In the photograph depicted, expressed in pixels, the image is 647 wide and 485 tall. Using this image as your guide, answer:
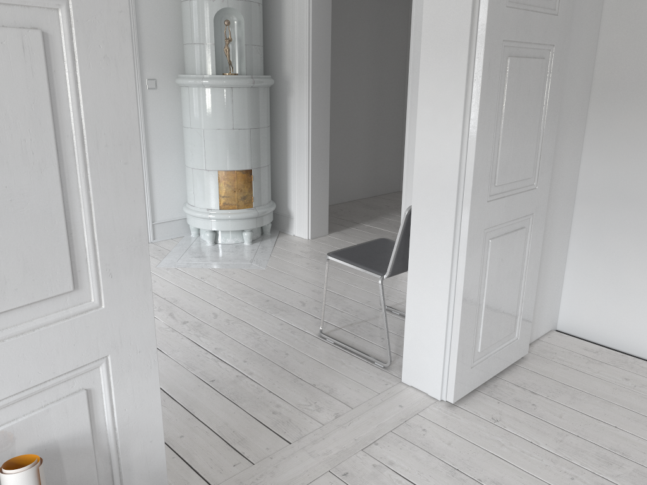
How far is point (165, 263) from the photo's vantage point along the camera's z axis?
4150 mm

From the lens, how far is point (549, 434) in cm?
223

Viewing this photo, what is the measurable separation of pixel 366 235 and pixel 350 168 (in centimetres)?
142

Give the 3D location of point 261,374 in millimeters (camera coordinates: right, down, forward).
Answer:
(-290, 630, 2640)

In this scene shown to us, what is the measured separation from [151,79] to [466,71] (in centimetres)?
304

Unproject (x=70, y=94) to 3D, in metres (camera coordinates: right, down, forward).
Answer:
(-0.47, -0.27, 1.05)

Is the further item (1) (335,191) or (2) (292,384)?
(1) (335,191)

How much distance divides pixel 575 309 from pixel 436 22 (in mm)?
1834

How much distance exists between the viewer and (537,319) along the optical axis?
9.77 feet

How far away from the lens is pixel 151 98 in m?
4.41

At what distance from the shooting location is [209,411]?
7.72 ft

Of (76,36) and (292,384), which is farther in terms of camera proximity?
(292,384)

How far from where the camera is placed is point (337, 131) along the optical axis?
5.90 metres

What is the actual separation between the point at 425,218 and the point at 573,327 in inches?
54.8

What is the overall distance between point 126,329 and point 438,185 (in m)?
1.40

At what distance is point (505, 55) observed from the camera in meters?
2.09

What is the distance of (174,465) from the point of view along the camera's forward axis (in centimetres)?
203

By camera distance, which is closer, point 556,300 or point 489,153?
point 489,153

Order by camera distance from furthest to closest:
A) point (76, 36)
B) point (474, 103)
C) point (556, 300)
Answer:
1. point (556, 300)
2. point (474, 103)
3. point (76, 36)

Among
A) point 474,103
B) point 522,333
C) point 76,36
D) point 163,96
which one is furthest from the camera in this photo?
point 163,96

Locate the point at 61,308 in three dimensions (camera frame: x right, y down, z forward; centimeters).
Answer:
(-52, 14, 112)

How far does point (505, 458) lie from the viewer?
82.1 inches

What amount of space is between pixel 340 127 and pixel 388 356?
12.1 ft
